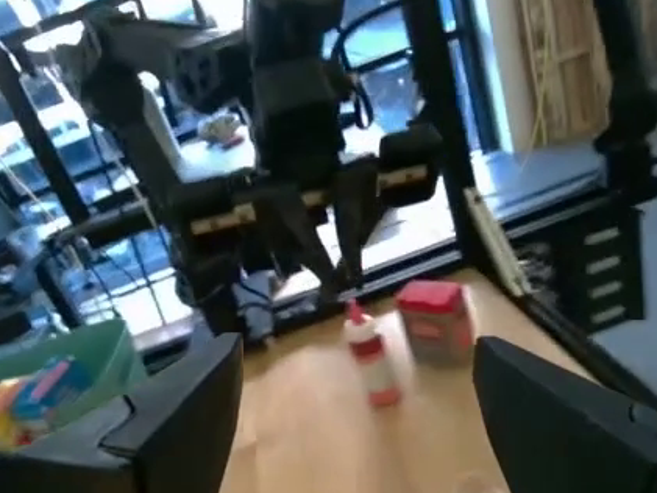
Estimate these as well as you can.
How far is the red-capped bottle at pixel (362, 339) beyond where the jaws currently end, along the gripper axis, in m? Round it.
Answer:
For the fingertips to be even with the red-capped bottle at pixel (362, 339), the arm must advance 0.34 m.
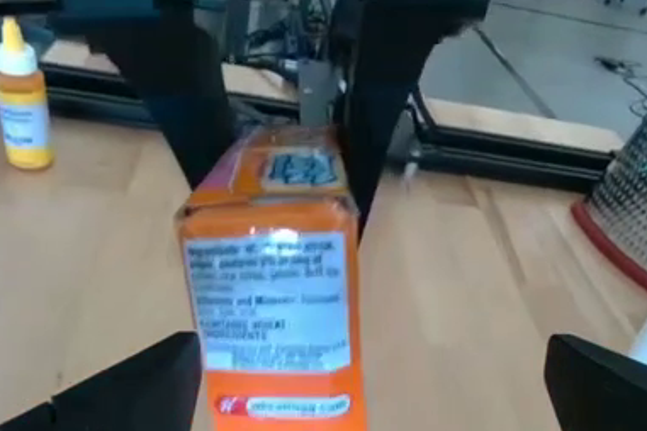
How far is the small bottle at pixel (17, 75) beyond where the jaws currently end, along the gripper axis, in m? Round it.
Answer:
For the fingertips to be even with the small bottle at pixel (17, 75), the arm must advance 0.33 m.
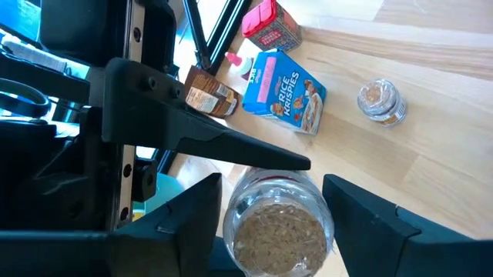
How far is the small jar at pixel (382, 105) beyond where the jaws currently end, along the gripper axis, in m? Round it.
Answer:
For the fingertips to be even with the small jar at pixel (382, 105), the arm must advance 0.16 m.
